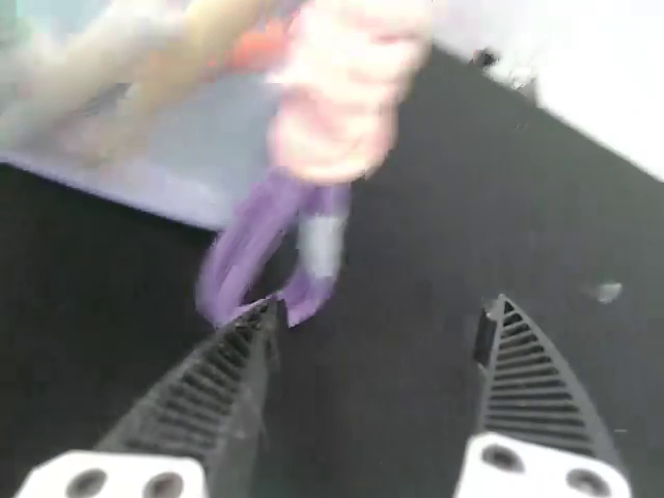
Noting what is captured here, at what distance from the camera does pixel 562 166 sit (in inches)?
13.94

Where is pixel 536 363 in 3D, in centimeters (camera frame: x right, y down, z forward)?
(4.3, 2.5, 10.2)

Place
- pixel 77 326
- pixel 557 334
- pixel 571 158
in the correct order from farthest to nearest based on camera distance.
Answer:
pixel 571 158 → pixel 557 334 → pixel 77 326

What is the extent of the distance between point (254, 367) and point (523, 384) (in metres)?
0.058

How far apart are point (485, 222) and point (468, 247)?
0.028m

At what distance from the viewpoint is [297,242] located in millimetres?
221

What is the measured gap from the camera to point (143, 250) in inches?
7.46

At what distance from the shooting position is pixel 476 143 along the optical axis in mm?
324

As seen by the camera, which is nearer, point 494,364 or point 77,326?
point 494,364

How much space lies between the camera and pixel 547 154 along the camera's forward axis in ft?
1.161

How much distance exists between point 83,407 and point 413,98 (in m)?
0.265

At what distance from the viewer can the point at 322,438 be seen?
181 millimetres

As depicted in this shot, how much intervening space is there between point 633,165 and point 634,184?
2.5 cm

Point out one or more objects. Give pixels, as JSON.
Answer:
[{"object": "pink charm", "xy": [348, 93]}]

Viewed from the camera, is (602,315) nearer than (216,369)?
No

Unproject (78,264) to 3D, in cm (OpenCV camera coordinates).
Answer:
(-9.8, 0.5, 17.6)

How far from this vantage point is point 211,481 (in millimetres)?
76

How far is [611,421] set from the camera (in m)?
0.245
